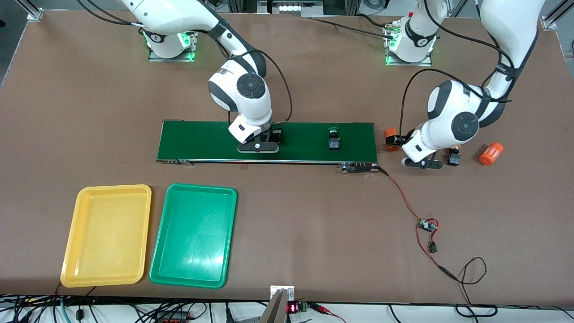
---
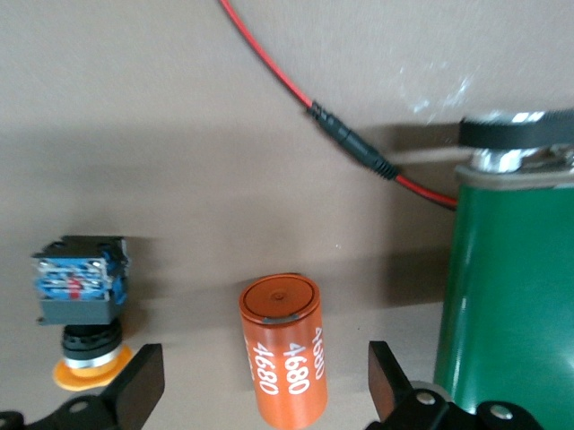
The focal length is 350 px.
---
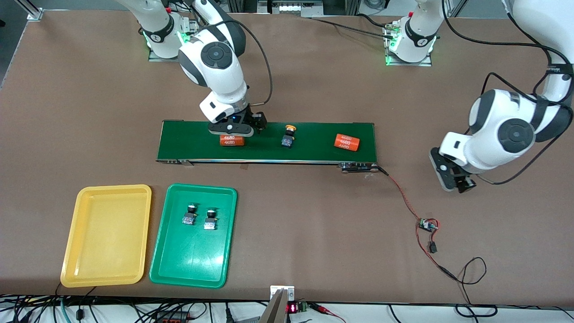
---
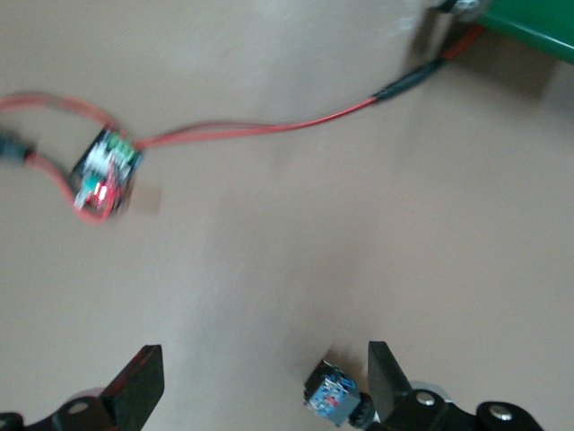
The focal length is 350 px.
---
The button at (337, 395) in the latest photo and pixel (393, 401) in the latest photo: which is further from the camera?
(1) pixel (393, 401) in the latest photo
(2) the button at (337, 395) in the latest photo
2

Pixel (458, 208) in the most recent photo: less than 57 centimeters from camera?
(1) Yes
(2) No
1

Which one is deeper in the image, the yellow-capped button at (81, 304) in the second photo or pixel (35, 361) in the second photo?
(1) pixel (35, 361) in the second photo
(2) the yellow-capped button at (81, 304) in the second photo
1

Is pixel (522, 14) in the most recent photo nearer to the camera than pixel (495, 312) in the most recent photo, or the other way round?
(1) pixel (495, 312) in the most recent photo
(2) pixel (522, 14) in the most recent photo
2

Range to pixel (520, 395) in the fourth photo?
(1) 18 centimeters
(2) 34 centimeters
2

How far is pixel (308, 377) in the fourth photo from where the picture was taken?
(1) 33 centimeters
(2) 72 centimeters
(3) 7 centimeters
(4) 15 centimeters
1

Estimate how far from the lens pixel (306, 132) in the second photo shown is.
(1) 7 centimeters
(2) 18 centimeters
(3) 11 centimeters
2

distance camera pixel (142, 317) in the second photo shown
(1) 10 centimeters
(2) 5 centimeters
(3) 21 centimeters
3

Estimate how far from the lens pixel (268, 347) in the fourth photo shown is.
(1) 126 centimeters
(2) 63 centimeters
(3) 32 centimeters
3

